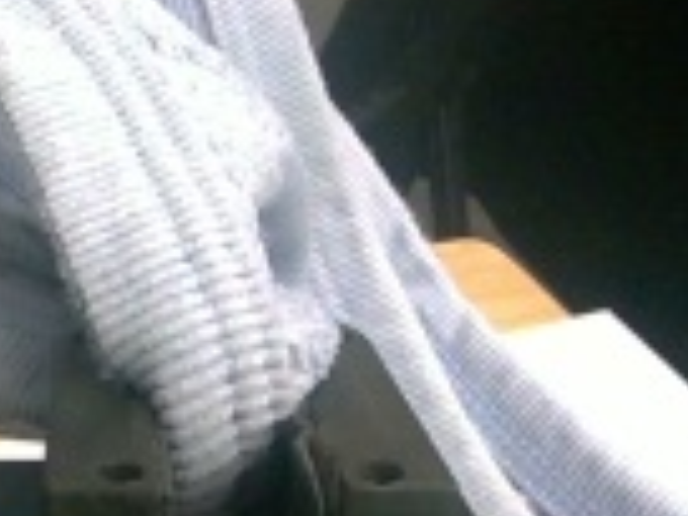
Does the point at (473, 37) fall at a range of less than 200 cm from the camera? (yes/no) Yes
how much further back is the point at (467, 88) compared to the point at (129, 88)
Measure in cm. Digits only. 157.3
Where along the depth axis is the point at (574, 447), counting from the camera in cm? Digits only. 16.3
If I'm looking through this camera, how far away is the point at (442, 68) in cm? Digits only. 164.3
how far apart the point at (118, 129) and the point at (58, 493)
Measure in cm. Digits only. 3.6
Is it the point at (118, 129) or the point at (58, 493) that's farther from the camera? point at (118, 129)
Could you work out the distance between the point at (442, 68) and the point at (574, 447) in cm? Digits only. 151.2
